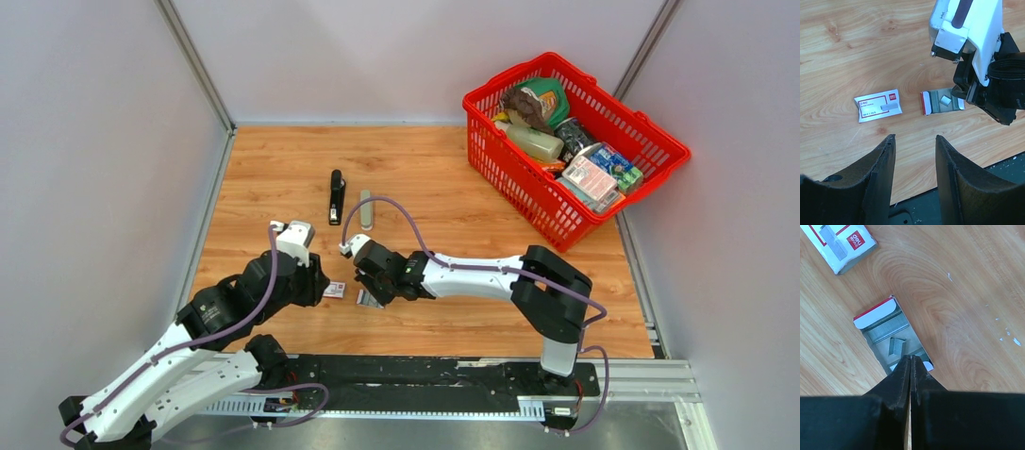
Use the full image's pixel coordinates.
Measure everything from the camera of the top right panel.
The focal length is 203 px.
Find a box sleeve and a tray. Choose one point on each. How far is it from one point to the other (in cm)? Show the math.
Box sleeve: pixel (877, 105), depth ≈ 30.8 cm
Tray: pixel (935, 102), depth ≈ 33.4 cm
Difference across the image ≈ 8.9 cm
Depth difference = 33.4 − 30.8 = 2.6 cm
Distance = √(difference across the image² + depth difference²) = √(8.9² + 2.6²) = 9.3 cm
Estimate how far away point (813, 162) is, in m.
0.300
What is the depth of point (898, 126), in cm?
32.5
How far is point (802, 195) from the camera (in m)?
0.032
